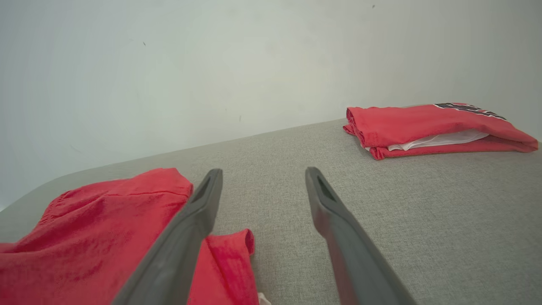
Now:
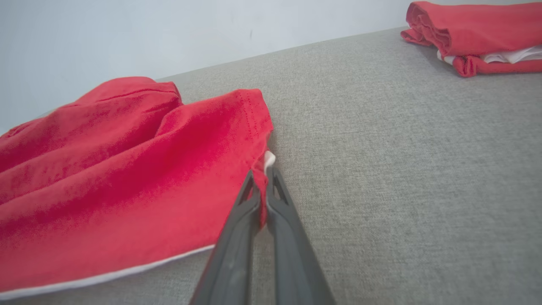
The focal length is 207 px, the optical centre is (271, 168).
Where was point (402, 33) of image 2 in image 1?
[343, 127]
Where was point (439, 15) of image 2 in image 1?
[361, 119]
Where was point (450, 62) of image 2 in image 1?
[368, 150]
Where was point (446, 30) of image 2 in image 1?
[362, 132]
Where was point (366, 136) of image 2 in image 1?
hidden
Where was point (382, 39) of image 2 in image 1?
[331, 130]
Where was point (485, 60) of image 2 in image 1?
[389, 149]
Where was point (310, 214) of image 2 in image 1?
[280, 251]
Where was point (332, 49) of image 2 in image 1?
[298, 137]
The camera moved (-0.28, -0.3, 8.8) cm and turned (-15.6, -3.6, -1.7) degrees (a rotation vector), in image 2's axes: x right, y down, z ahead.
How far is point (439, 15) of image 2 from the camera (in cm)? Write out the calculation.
Same point in image 1: (361, 119)
Lens distortion: too large to triangulate
Estimated depth: about 19.4 cm
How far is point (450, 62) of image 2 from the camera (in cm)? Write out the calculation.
Same point in image 1: (368, 150)
Lens distortion: too large to triangulate
Estimated depth: about 17.4 cm
